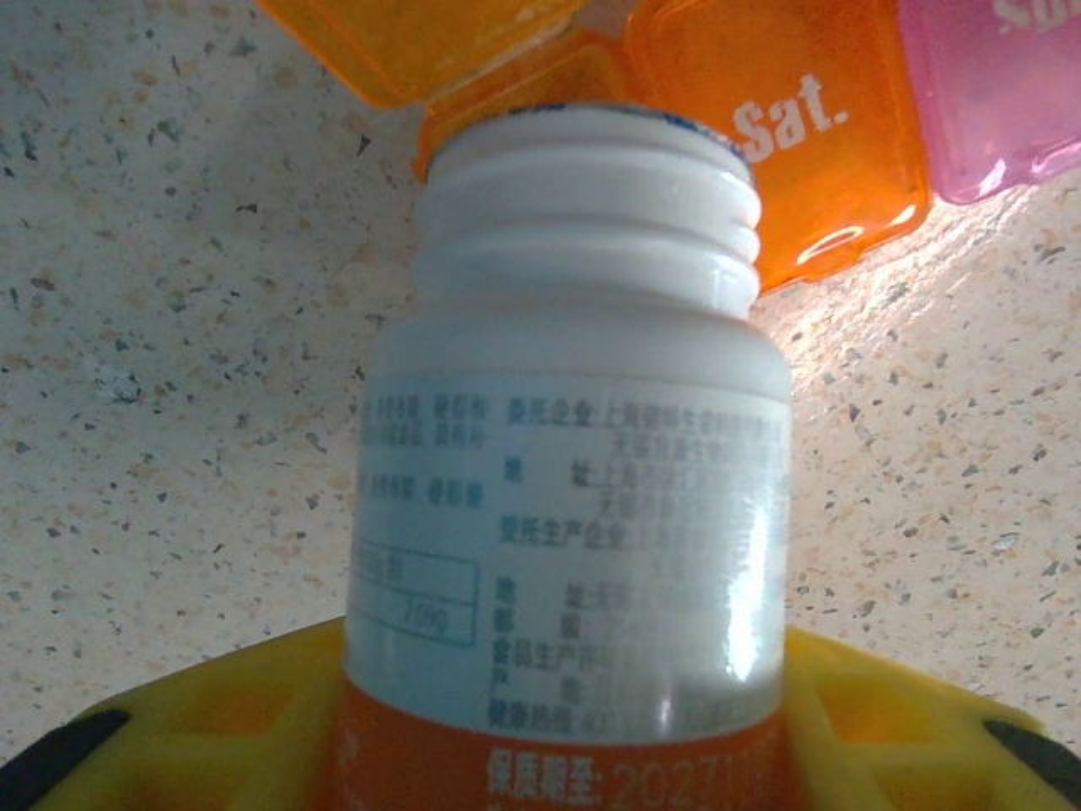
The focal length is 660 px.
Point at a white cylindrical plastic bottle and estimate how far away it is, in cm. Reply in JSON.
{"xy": [564, 620], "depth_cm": 5.8}
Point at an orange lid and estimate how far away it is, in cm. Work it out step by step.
Location: (580, 66)
Edges: (421, 131), (624, 57)
Span in the image = √((624 - 421)² + (131 - 57)²) = 216 px
Physical span ≈ 2.7 cm
Depth = focal length · physical span / span in the image = 660 · 2.7 / 216 = 8.3 cm
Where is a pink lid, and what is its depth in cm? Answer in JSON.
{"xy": [992, 63], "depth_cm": 7.6}
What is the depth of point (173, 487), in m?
0.13
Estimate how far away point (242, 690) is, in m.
0.07
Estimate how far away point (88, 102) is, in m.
0.10
